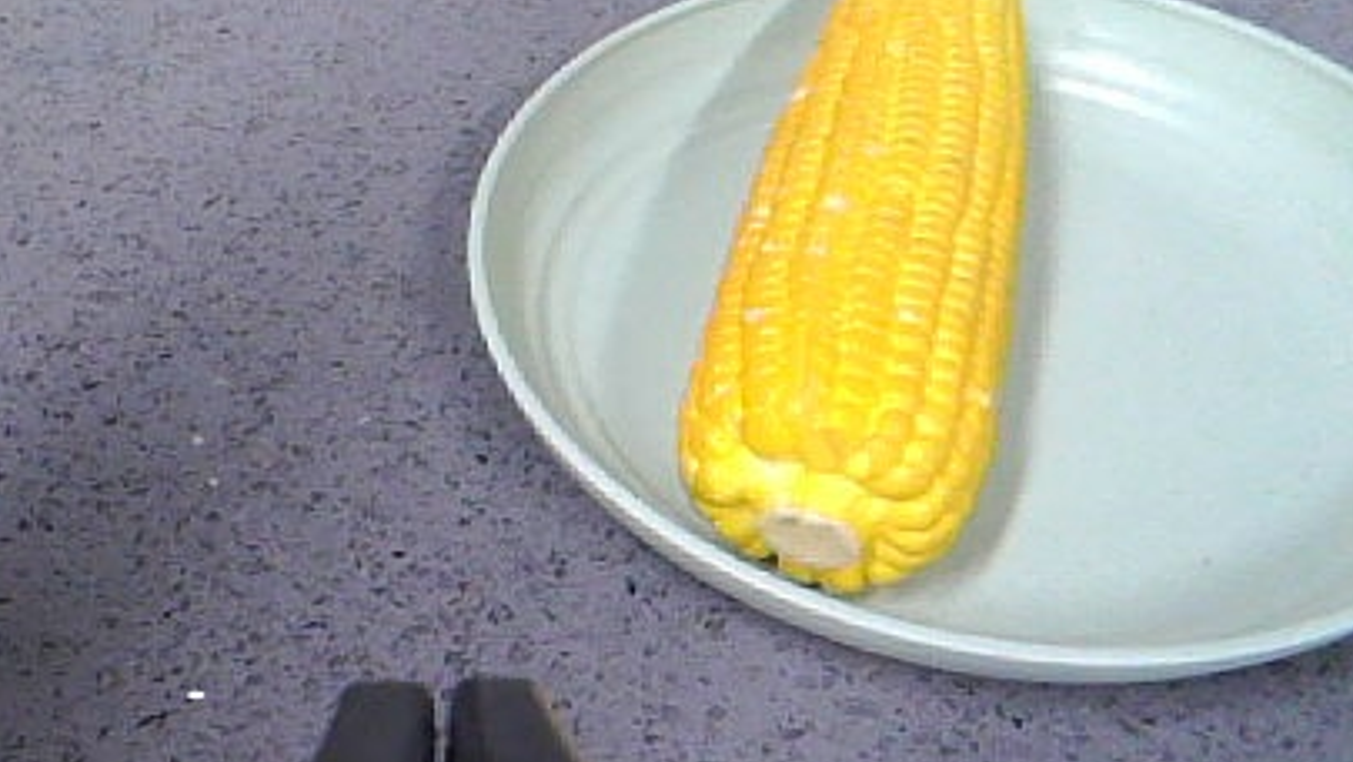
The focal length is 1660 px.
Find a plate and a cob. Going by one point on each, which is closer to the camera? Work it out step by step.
Plate: pixel (1257, 409), depth ≈ 31.7 cm
Cob: pixel (840, 399), depth ≈ 27.1 cm
Compare the depths: 27.1 < 31.7
Closer: cob
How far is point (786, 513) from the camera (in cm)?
26.8
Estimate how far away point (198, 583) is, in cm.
29.9
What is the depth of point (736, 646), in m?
0.28
